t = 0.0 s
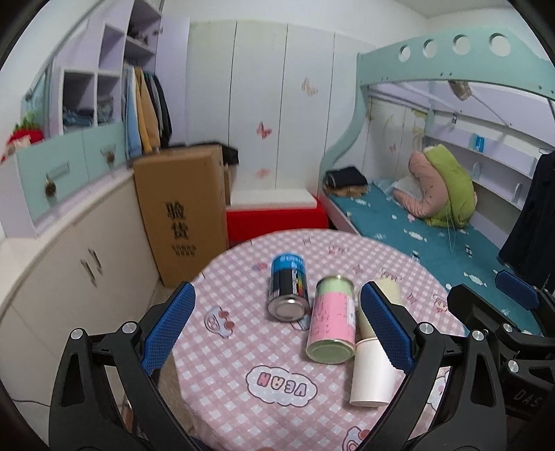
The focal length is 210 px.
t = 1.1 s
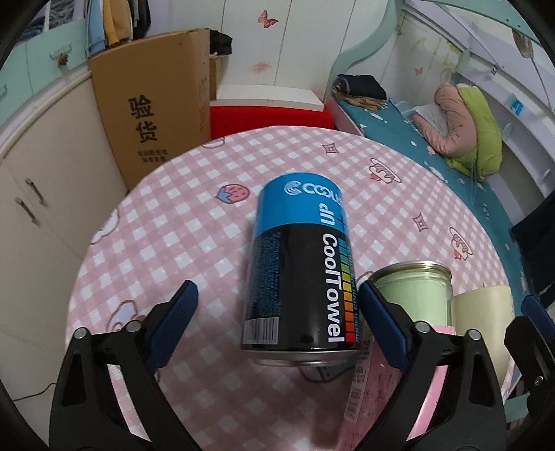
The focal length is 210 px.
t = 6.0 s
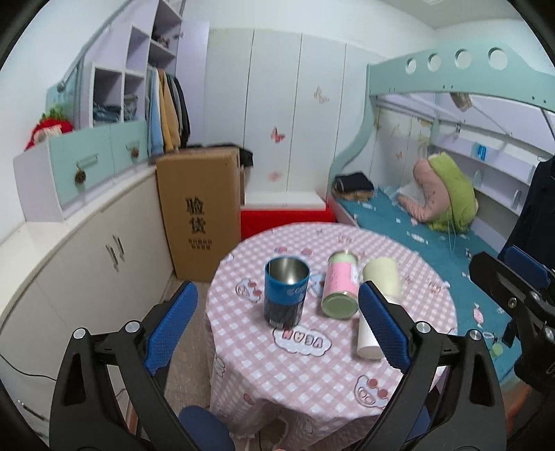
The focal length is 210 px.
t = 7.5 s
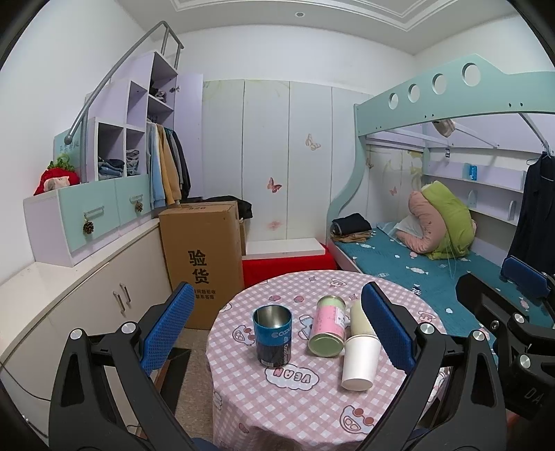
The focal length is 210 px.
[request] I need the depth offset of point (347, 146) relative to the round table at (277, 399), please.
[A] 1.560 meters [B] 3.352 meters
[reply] A
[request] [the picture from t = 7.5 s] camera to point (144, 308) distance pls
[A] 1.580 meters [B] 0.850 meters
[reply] B
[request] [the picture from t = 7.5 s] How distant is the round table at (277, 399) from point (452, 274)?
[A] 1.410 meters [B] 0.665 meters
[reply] A
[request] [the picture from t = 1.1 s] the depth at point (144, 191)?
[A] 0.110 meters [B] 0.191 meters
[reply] B
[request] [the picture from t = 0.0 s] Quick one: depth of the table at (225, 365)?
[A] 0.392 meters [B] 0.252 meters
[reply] B
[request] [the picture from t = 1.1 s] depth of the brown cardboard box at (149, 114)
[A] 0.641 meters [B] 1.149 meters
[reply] A
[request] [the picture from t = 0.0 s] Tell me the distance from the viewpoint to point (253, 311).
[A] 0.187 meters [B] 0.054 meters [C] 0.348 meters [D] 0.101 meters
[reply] C
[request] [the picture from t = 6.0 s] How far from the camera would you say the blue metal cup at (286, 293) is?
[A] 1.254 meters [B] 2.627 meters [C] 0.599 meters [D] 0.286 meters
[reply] D
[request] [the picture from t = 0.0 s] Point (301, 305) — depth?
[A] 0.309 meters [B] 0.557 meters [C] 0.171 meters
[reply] A
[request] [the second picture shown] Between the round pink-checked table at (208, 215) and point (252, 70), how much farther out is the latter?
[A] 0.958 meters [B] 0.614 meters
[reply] A
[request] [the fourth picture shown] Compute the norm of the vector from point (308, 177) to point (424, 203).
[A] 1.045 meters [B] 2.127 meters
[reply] A
